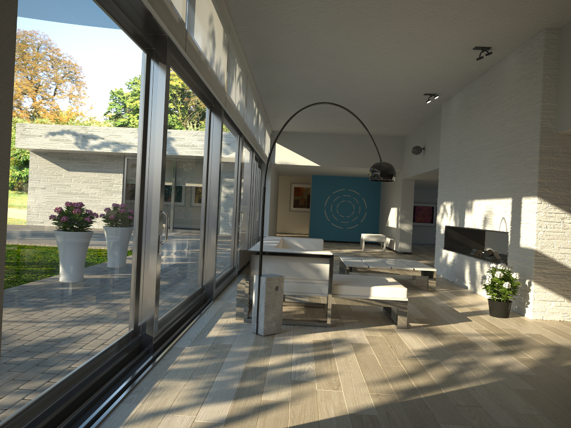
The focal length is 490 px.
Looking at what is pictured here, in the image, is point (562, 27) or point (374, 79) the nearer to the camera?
point (562, 27)

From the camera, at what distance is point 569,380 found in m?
3.23

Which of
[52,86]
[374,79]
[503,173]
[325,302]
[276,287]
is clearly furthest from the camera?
[374,79]

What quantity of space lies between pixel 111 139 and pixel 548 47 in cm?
460

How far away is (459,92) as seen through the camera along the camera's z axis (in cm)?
796

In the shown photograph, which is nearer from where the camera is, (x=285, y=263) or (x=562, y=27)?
(x=285, y=263)

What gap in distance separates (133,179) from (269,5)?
2.61m

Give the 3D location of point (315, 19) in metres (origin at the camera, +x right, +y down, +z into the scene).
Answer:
(0.32, -1.99, 5.23)

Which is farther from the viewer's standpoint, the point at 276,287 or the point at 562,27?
the point at 562,27

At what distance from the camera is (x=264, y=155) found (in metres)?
11.2

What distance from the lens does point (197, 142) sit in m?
4.78

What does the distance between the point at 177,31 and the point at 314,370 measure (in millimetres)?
2385

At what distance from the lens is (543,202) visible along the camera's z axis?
517cm

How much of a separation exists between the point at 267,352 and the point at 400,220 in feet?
32.5

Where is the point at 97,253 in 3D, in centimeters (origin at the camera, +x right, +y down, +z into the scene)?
(-104, 25, 275)

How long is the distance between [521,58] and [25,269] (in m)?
5.62

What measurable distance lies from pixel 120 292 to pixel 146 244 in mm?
433

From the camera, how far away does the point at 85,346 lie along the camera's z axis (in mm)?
2634

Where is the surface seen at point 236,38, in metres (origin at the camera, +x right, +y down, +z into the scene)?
(-0.58, -1.98, 5.76)

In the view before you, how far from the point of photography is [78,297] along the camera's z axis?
253 cm

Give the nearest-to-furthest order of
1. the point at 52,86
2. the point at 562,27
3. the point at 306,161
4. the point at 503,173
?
the point at 52,86
the point at 562,27
the point at 503,173
the point at 306,161

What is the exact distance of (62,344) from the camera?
2.37 metres

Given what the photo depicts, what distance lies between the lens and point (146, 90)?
342 cm
